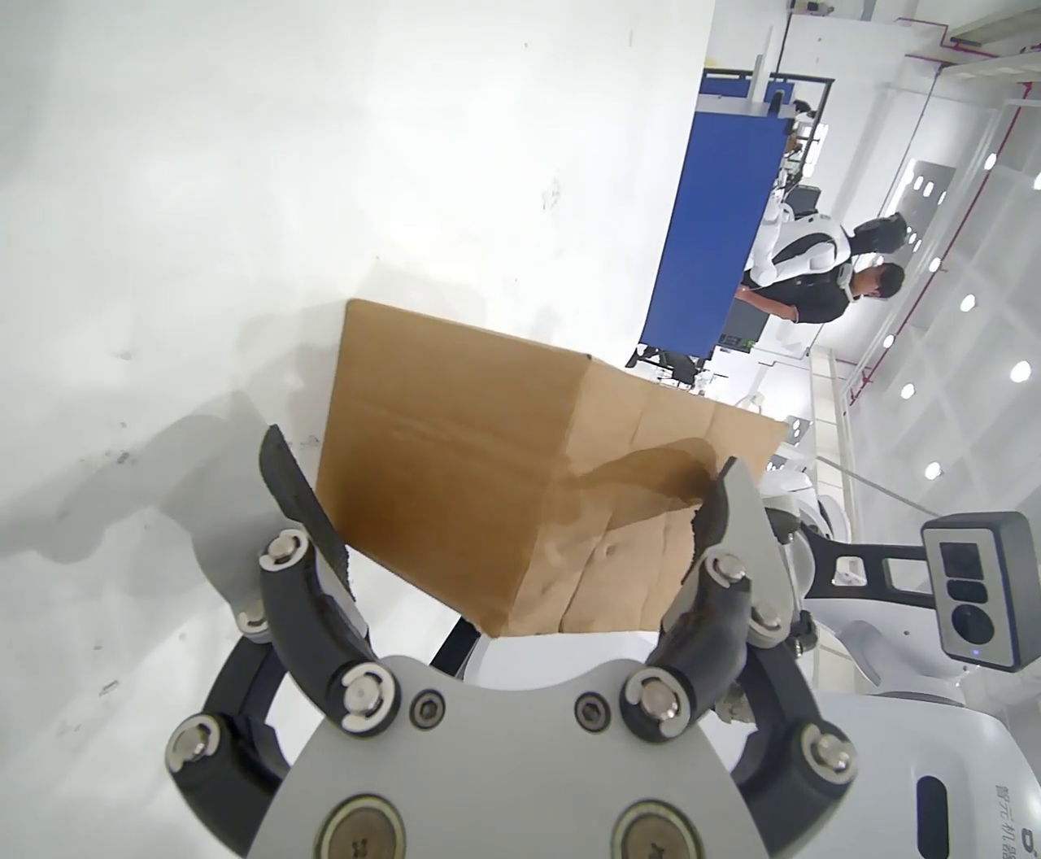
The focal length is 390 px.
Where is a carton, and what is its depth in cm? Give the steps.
Location: (457, 457)
Edge pixels: (500, 637), (570, 350)
Size in the image = sqrt((570 - 500)^2 + (637 - 350)^2) = 295 px
True size: about 7.9 cm
Distance from the camera = focal length * true size / size in the image = 390 * 7.9 / 295 = 10.4 cm
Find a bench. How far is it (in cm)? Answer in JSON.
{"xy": [148, 392], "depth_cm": 8.1}
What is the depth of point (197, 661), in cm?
11.4
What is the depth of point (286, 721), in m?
0.16
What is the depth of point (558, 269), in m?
0.26
